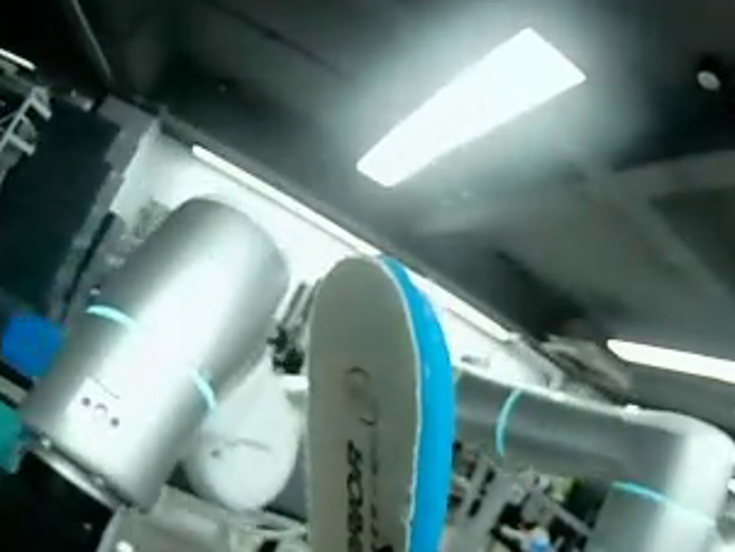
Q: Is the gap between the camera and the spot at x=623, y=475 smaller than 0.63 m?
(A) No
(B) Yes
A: B
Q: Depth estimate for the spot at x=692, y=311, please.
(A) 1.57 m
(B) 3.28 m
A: B
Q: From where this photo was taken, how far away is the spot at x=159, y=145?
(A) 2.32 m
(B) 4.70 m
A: B
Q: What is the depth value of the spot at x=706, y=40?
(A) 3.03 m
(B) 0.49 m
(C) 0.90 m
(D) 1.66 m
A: D
